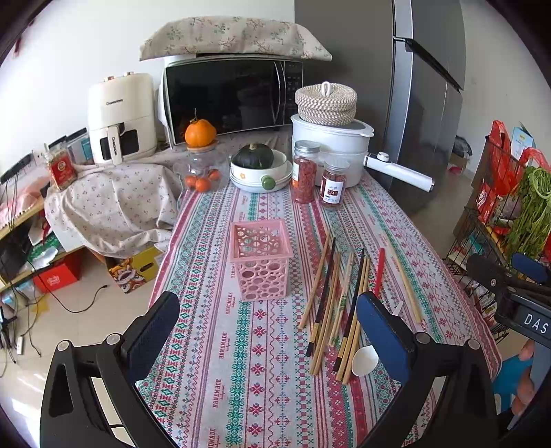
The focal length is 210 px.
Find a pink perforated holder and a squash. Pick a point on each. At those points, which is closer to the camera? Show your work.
Pink perforated holder: pixel (261, 244), depth ≈ 32.9 cm
Squash: pixel (257, 156), depth ≈ 51.0 cm
Compare the depths: 32.9 < 51.0
Answer: pink perforated holder
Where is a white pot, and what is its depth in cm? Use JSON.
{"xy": [347, 142], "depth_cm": 46.0}
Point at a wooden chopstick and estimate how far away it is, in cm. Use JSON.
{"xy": [328, 276], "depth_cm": 34.6}
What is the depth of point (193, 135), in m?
0.460
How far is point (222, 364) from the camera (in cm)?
23.5
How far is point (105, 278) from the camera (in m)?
0.676
